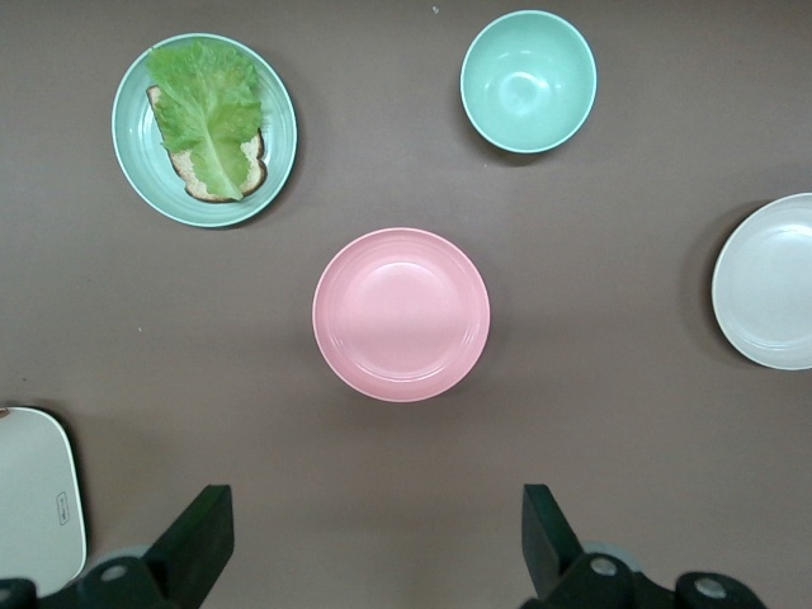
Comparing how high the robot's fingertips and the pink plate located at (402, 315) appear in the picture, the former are lower.
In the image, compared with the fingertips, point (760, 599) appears lower.
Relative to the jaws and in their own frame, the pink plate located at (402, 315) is 1 millimetre to the right, 20 millimetres up and 412 millimetres forward.
